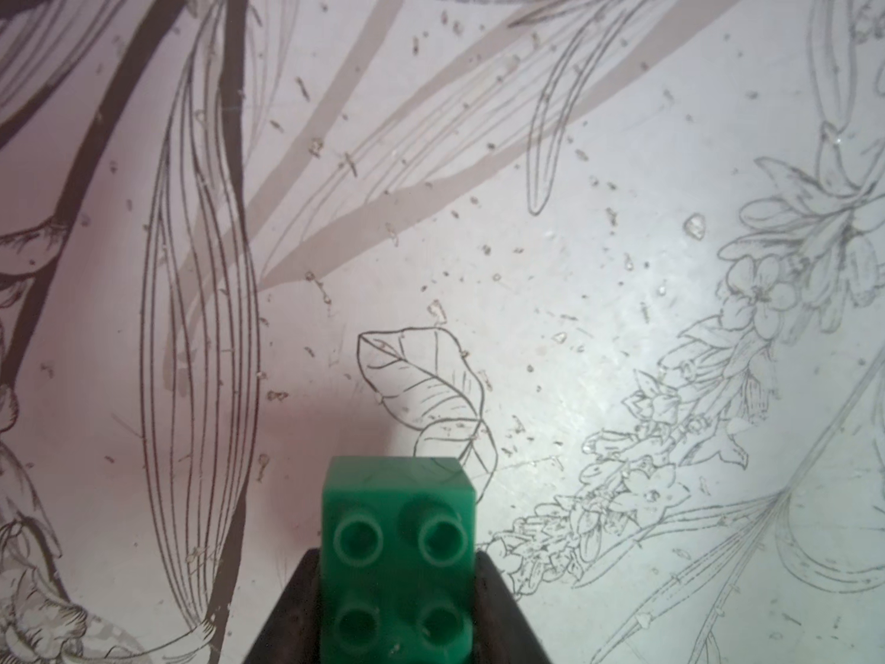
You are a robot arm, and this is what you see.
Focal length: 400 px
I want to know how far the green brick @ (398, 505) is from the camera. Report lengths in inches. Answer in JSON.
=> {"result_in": 3.2}
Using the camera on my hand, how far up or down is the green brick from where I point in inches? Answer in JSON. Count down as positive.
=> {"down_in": -1.0}
